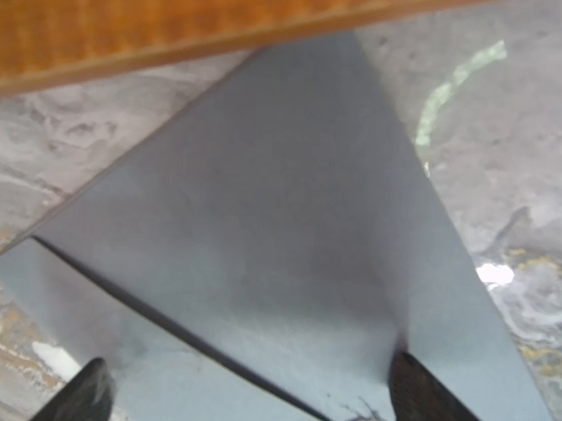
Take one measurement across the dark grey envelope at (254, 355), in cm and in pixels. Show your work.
Physical span ≈ 11.1 cm
Edges: (133, 418), (463, 247)
Span in pixels = √((463 − 133)² + (418 − 247)²) = 372 px
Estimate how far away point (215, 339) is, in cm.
9.8
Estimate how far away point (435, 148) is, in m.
0.076
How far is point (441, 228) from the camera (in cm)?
8.2
